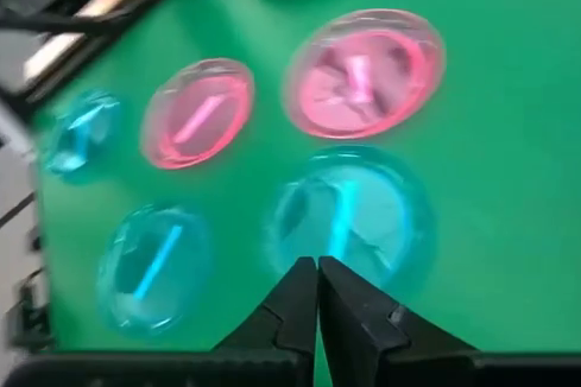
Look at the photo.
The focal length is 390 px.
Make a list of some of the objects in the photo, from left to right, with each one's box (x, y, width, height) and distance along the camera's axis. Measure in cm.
teal plastic lid: [46, 91, 74, 85], 58.9 cm
teal plastic lid: [96, 205, 115, 131], 43.1 cm
teal plastic lid: [266, 146, 168, 141], 34.7 cm
pink plastic lid: [286, 9, 157, 130], 40.0 cm

